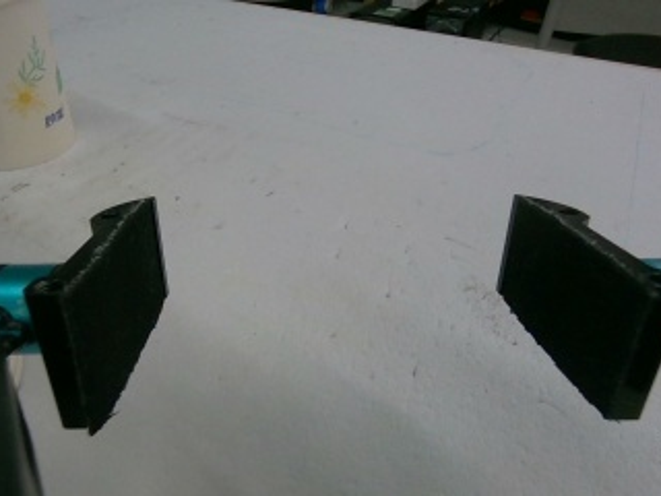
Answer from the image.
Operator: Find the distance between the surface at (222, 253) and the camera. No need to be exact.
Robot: 18 cm.
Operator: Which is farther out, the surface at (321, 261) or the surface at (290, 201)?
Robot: The surface at (290, 201).
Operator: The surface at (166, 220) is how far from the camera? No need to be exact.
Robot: 20 cm.
